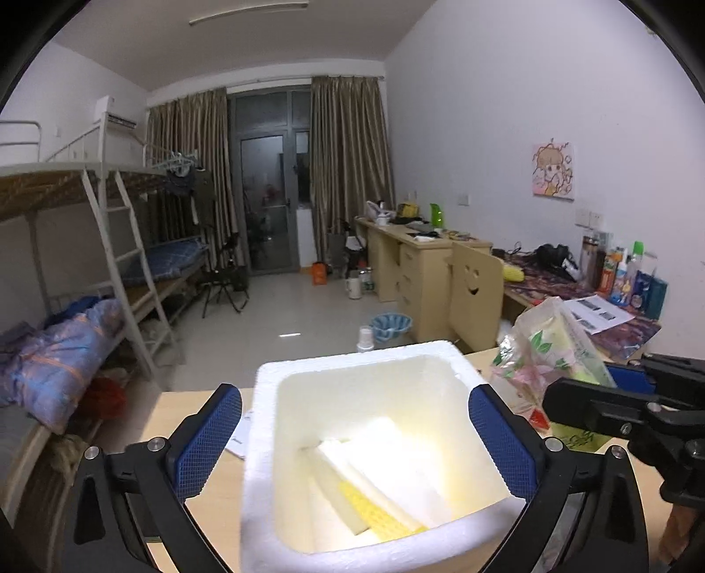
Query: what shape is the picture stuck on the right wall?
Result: roughly square
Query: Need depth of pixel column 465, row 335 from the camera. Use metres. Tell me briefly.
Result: It's about 1.12 m away.
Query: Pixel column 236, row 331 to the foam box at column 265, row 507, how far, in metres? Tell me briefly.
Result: Around 2.32 m.
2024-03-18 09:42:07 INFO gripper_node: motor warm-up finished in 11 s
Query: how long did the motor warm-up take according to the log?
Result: 11 s
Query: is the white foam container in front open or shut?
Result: open at the top
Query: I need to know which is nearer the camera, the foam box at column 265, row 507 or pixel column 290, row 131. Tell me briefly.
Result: The foam box at column 265, row 507.
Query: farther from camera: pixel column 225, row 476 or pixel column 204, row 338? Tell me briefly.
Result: Pixel column 204, row 338 is farther.
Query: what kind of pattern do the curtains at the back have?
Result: vertical stripes
